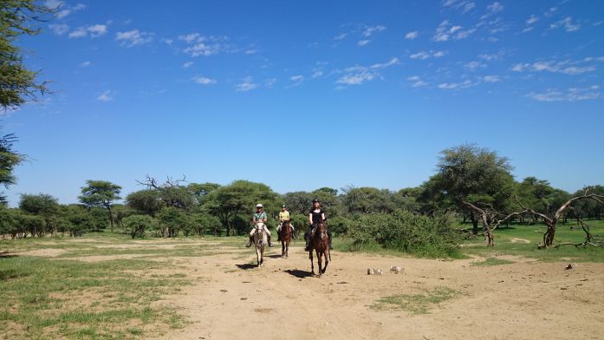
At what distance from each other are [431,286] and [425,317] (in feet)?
12.2

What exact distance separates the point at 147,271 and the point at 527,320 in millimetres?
12695

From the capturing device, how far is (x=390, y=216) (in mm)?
22509

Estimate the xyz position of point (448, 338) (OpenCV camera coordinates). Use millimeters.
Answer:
(2513, 2894, 6586)

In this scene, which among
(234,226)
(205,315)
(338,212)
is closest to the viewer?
(205,315)

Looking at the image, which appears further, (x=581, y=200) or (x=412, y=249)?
(x=581, y=200)

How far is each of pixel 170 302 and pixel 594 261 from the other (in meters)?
16.1

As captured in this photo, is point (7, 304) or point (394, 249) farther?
point (394, 249)

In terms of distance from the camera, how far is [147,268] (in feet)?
52.3

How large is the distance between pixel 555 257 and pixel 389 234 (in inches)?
312

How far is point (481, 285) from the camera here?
11454 mm

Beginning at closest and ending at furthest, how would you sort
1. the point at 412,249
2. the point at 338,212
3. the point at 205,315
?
the point at 205,315
the point at 412,249
the point at 338,212

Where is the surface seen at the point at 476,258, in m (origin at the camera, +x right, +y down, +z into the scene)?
(8.99, 4.54, 19.80)

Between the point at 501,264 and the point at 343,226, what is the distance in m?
24.8

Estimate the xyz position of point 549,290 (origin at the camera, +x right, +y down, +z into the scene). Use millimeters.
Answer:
(6257, 3033, 9688)

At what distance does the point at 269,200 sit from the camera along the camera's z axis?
200 ft

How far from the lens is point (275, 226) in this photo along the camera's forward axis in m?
50.0

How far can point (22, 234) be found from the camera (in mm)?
43438

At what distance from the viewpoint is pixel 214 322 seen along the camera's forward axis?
8.06 metres

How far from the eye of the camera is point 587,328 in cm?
665

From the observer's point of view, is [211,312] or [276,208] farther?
[276,208]

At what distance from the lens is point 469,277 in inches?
516

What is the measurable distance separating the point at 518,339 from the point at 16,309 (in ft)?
33.4
